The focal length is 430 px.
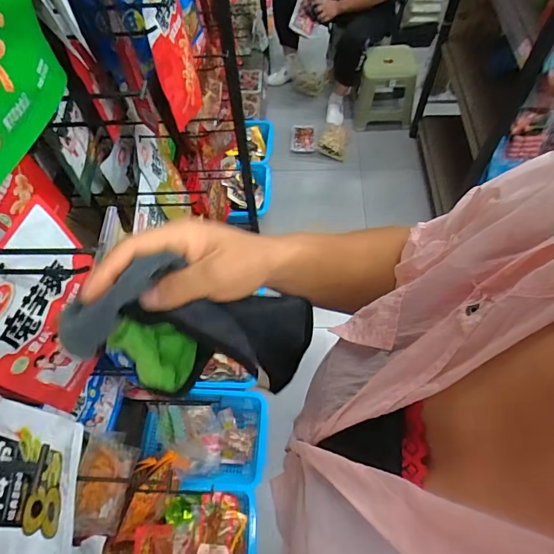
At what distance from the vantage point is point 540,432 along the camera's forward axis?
19.0 cm

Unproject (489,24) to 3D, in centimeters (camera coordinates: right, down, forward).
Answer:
(70.4, -84.0, 141.7)

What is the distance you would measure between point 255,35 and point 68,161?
4.128ft

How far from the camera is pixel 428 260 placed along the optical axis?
0.299 m

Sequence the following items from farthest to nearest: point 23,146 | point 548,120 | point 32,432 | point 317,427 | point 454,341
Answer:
1. point 548,120
2. point 32,432
3. point 23,146
4. point 317,427
5. point 454,341

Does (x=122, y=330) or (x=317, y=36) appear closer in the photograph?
(x=122, y=330)

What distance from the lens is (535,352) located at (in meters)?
0.204

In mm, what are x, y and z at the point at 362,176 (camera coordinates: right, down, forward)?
(377, -443, 1884)

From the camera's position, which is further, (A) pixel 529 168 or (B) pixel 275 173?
(B) pixel 275 173

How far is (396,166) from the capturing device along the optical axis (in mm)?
1878

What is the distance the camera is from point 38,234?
43.3 centimetres

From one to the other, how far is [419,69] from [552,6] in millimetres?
733

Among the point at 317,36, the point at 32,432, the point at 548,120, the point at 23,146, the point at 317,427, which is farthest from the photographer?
the point at 317,36

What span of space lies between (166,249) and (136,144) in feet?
2.224

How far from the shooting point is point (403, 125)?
6.060ft

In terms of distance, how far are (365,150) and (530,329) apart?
1.784 meters

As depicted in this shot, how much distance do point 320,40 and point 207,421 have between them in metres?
1.525

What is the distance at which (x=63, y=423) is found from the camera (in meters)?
0.528

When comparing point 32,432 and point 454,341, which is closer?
point 454,341

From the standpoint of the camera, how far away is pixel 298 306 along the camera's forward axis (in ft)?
1.240

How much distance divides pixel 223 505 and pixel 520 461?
1091mm

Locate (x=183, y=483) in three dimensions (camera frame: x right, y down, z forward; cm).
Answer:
(-25.1, 55.5, 114.8)

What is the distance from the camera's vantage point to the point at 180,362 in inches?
12.81
